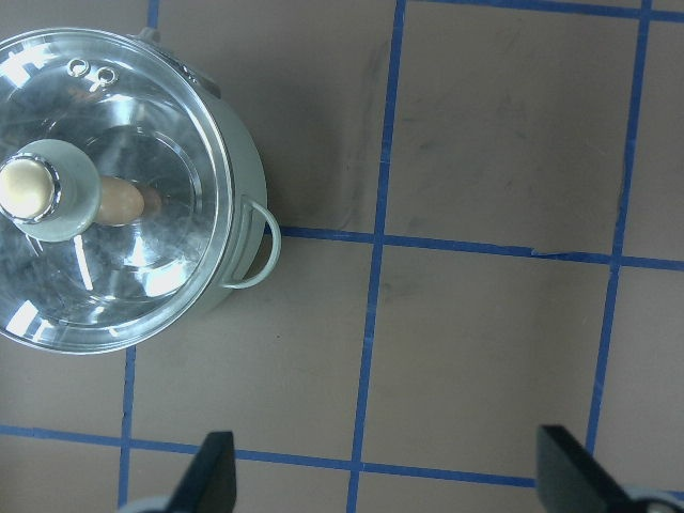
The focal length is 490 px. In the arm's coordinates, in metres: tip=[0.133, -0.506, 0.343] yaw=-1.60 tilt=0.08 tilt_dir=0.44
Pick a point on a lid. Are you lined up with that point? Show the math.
Lid: pixel (93, 96)
Going straight down, the gripper lands at: (369, 305)
Gap right in the image ≈ -0.230 m
Gap up in the image ≈ 0.190 m
Image right, in the arm's axes = (cos(yaw), sin(yaw)) = (cos(-1.60), sin(-1.60)) = (-0.029, -1.000)
Image up, in the arm's axes = (-sin(yaw), cos(yaw)) = (1.000, -0.029)
Move = gap right × image right + gap up × image up = -0.230 × (-0.029, -1.000) + 0.190 × (1.000, -0.029) = (0.197, 0.224) m
Goal = tip + move = (0.133, -0.506) + (0.197, 0.224) = (0.330, -0.282) m
Length of the move = √(0.197² + 0.224²) = 0.298 m
Lined up (within 0.02 m)? 0.298 ≥ 0.02, so no
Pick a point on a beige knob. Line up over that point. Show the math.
Beige knob: pixel (27, 187)
Going straight down, the gripper lands at: (369, 305)
Gap right in the image ≈ -0.211 m
Gap up in the image ≈ 0.101 m
Image right, in the arm's axes = (cos(yaw), sin(yaw)) = (cos(-1.60), sin(-1.60)) = (-0.029, -1.000)
Image up, in the arm's axes = (-sin(yaw), cos(yaw)) = (1.000, -0.029)
Move = gap right × image right + gap up × image up = -0.211 × (-0.029, -1.000) + 0.101 × (1.000, -0.029) = (0.107, 0.208) m
Goal = tip + move = (0.133, -0.506) + (0.107, 0.208) = (0.240, -0.298) m
Length of the move = √(0.107² + 0.208²) = 0.234 m
Lined up before the move (within 0.02 m)? 0.234 ≥ 0.02, so no
